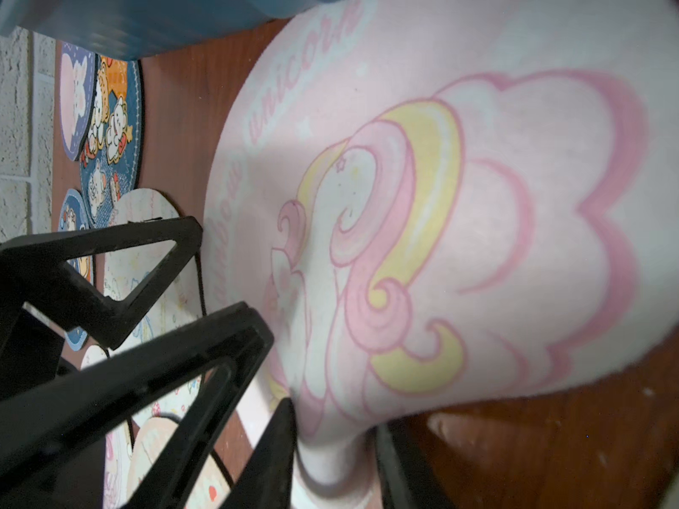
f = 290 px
Operator: How far is the spot at pixel (246, 135) located from the spot at pixel (175, 147)?
a. 50mm b. 119mm c. 185mm d. 77mm
Robot: d.
Operator: Can you tell how far the spot at pixel (31, 60) is from the camera?
a. 666mm b. 443mm c. 294mm
Robot: b.
Operator: Give me the range from the camera to the spot at pixel (175, 147).
a. 332mm b. 174mm
Robot: b.
Operator: What's the distance to the spot at pixel (98, 42) from the camera position?
a. 172mm b. 93mm
Robot: a.
